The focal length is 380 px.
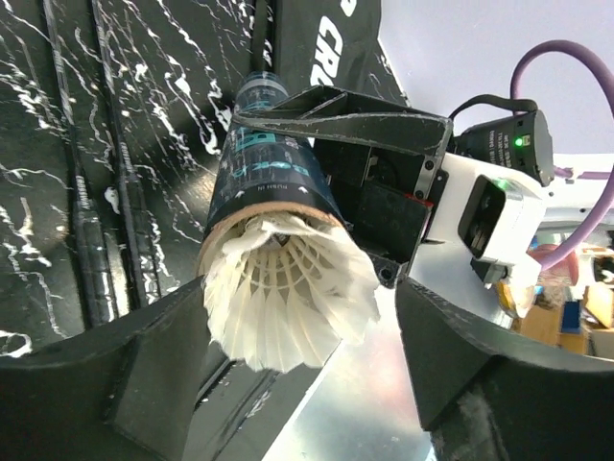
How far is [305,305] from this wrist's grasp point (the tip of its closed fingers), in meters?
0.022

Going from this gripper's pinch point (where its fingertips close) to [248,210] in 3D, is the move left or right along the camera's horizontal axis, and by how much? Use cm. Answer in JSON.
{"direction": "left", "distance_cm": 2.0}

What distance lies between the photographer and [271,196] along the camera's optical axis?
142 millimetres

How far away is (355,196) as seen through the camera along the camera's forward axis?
0.269m

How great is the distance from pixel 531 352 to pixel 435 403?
3.6 cm

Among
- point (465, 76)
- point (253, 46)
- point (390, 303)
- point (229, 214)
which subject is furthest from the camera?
point (465, 76)

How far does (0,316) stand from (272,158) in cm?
30.2

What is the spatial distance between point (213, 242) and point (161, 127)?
1.083 feet

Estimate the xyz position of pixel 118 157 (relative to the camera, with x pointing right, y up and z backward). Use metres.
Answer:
(-0.191, 0.077, -0.374)

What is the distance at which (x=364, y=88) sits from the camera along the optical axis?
2.192ft

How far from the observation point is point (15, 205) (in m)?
0.327

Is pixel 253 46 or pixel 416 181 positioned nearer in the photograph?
pixel 416 181

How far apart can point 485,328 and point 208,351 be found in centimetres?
40.1

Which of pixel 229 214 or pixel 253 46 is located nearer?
pixel 229 214

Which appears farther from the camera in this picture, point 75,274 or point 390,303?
point 390,303

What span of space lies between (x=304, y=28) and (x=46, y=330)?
0.515m

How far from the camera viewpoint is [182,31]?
1.457 ft

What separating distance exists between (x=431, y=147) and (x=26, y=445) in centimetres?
20.7

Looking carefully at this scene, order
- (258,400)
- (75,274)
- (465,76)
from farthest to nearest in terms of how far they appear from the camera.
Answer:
(465,76) > (258,400) > (75,274)

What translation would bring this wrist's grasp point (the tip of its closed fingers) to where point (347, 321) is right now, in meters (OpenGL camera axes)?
(0.019, -0.018, -0.010)

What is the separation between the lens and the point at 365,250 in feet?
0.823

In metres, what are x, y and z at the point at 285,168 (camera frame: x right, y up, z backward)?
(-0.010, 0.029, -0.165)

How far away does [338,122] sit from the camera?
0.213 metres

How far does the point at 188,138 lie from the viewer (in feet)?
1.441

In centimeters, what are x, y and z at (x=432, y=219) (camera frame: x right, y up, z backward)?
(7.9, 0.9, -23.7)

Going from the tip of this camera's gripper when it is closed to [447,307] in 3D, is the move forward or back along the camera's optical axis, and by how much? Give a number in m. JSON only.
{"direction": "back", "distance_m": 0.043}

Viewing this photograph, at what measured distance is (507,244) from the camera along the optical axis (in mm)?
201
